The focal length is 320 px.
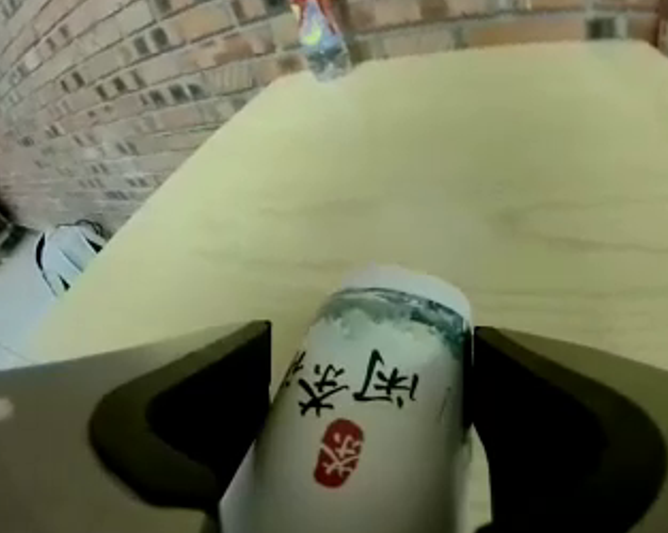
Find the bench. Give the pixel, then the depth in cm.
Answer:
(632, 180), 14.9 cm

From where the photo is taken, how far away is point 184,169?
34.1cm

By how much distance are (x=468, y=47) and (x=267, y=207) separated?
35.5 cm

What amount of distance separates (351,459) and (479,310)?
10.2 cm

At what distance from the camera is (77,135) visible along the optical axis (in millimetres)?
825

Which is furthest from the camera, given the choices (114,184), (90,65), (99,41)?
(114,184)

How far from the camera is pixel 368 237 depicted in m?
0.197

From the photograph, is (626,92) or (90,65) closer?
(626,92)

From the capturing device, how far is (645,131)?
0.165 meters

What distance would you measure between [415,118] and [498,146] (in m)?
0.090

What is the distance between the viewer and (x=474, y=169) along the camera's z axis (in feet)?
0.665

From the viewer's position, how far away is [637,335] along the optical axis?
0.110 metres

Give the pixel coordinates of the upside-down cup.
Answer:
(351,478)

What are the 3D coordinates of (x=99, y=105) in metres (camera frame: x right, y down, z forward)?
(-0.631, -0.377, 0.682)

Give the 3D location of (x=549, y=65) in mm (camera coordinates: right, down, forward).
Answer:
(242, -215, 261)

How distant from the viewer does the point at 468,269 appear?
0.161 meters

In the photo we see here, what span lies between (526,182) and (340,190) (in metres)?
0.131

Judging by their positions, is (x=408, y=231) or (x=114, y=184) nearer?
(x=408, y=231)

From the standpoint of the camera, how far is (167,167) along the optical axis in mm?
791
